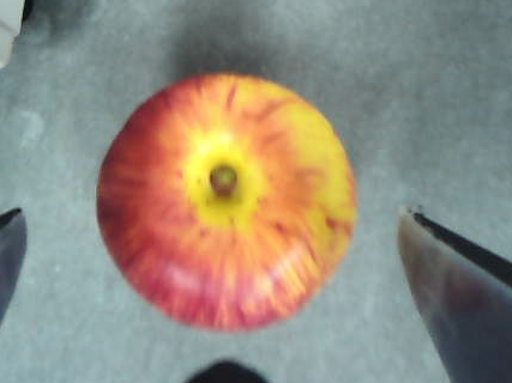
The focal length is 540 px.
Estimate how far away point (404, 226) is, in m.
0.133
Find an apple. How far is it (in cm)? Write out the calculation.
Position in the image: (226, 196)
Opposite edges: (125, 124), (329, 276)
Apparent size = √((329 - 125)² + (276 - 124)²) = 254 px
True size ≈ 7.0 cm
Depth = focal length · true size / apparent size = 540 · 7.0 / 254 = 14.9 cm
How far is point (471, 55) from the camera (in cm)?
20.1
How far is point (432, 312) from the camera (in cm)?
11.7
